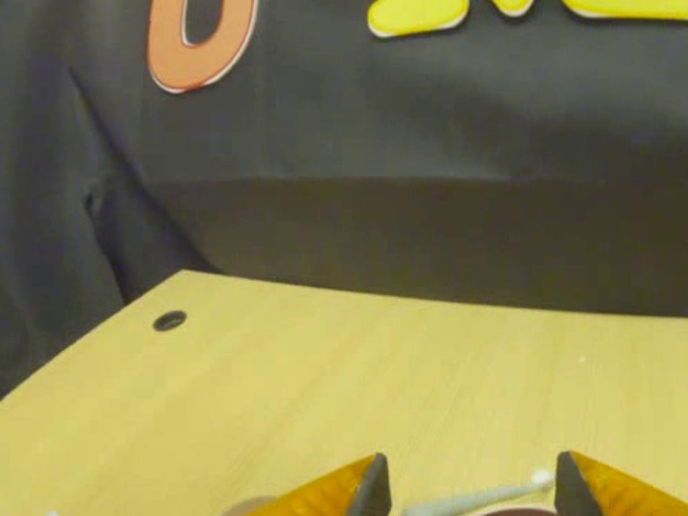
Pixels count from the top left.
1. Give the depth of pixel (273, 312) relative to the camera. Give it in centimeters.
I'd estimate 56.2 centimeters.
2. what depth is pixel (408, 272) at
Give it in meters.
Maybe 0.506 meters.
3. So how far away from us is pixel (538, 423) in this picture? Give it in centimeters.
Its depth is about 29.8 centimeters.
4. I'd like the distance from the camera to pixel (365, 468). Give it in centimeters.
Somewhere near 13.0 centimeters.
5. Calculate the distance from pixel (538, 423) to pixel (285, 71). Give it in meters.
Around 0.489 meters.
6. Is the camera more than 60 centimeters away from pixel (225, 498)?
No
